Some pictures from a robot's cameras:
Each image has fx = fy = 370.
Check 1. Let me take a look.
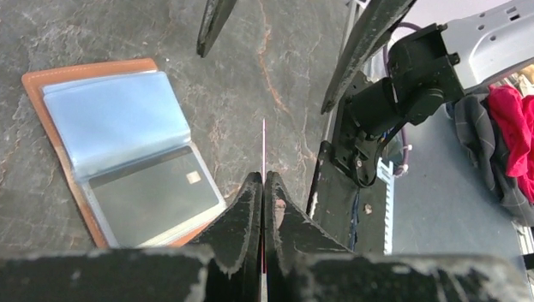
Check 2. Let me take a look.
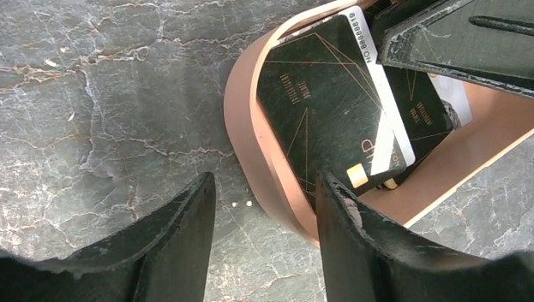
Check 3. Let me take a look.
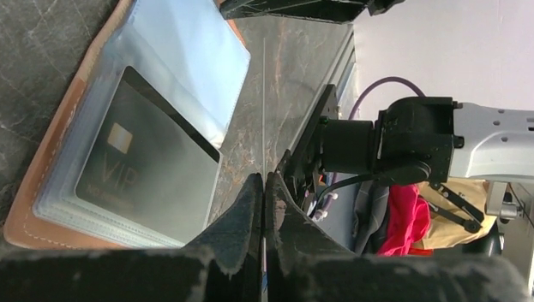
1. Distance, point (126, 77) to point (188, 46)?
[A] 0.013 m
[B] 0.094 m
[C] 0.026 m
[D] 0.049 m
[D]
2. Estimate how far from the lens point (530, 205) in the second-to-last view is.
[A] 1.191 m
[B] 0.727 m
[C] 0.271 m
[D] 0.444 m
[C]
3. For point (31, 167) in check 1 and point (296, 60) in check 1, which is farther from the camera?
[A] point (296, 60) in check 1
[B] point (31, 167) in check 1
[A]
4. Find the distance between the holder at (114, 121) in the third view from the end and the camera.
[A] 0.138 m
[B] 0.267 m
[B]
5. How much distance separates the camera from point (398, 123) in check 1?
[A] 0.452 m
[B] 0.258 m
[A]
